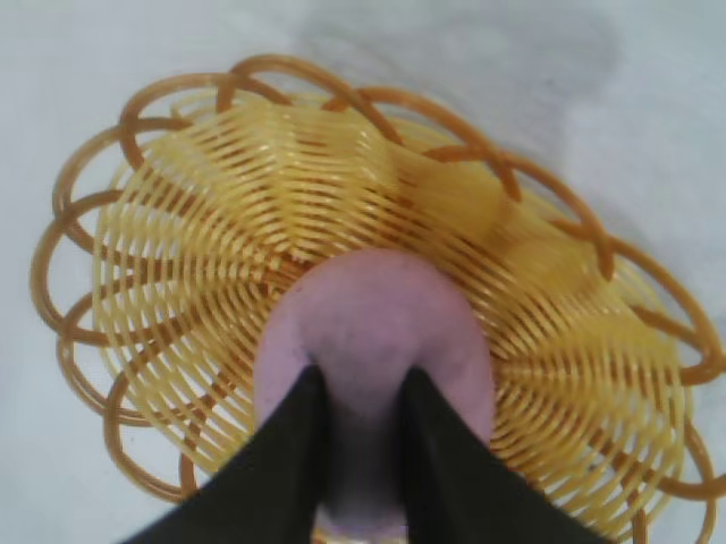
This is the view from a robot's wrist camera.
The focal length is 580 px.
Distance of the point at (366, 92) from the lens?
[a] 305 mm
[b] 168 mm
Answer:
[b]
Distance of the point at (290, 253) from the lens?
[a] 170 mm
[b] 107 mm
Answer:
[a]
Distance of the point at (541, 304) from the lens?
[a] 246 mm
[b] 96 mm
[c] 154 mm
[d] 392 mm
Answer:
[c]
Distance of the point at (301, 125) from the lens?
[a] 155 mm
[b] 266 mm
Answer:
[a]
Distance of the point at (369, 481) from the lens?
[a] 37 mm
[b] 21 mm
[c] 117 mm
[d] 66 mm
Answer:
[c]
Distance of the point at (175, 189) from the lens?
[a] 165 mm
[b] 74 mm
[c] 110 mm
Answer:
[a]
